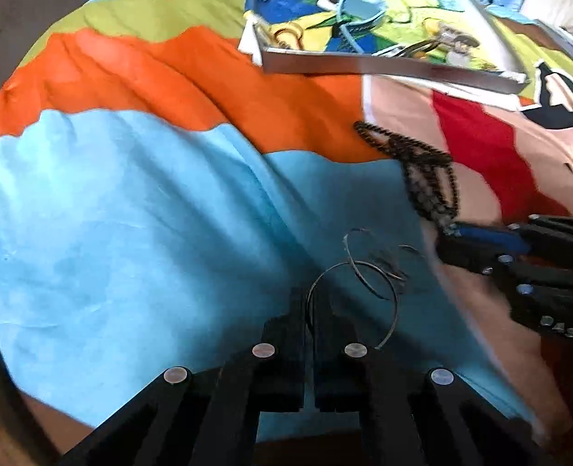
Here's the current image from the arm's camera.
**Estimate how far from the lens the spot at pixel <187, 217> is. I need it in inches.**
In camera coordinates, the spot at pixel <187, 217> has a depth of 5.3 in.

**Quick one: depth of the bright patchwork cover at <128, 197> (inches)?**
The depth of the bright patchwork cover at <128, 197> is 5.0 in.

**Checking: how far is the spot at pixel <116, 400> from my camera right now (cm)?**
From the lens, the spot at pixel <116, 400> is about 8.6 cm away.

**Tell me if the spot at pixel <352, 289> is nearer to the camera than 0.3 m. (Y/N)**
Y

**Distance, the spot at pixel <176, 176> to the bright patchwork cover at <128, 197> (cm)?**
Measured point to point, the spot at pixel <176, 176> and the bright patchwork cover at <128, 197> are 3.2 cm apart.

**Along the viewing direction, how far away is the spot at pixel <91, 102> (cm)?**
The spot at pixel <91, 102> lies at roughly 17.6 cm from the camera.

